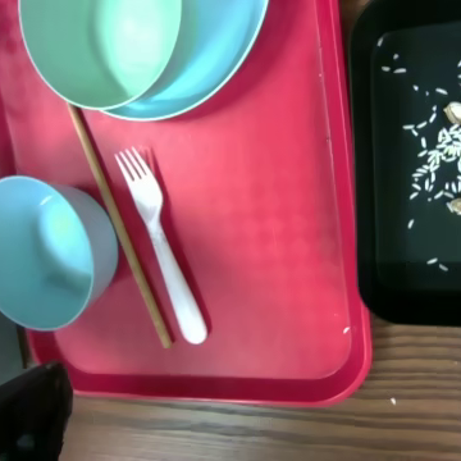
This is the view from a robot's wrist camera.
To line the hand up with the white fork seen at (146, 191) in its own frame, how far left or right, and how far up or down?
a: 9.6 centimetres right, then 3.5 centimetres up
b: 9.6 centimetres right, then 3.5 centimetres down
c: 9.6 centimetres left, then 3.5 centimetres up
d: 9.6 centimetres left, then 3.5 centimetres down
d
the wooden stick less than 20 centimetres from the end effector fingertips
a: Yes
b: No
b
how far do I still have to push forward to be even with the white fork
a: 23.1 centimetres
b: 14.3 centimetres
a
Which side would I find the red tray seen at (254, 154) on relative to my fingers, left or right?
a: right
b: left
b
